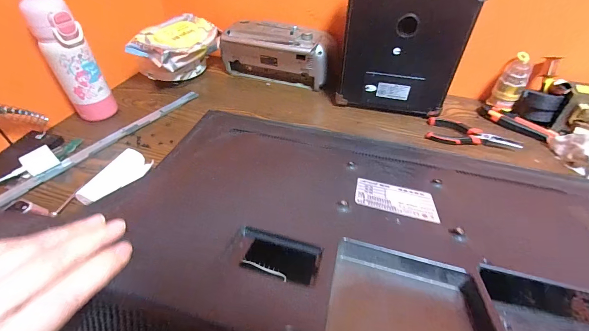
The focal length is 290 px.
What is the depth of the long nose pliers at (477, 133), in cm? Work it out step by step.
Opposite edges: (428, 124), (523, 146)
Physical size across the view ≈ 18.0 cm
Apparent size = √((523 − 428)² + (146 − 124)²) = 98 px
Distance from the camera = focal length × physical size ÷ apparent size = 290 × 18.0 ÷ 98 = 53.3 cm
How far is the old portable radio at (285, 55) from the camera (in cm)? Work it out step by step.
Opposite edges: (219, 41), (336, 64)
Physical size across the view ≈ 27.0 cm
Apparent size = √((336 − 219)² + (64 − 41)²) = 119 px
Distance from the camera = focal length × physical size ÷ apparent size = 290 × 27.0 ÷ 119 = 65.8 cm
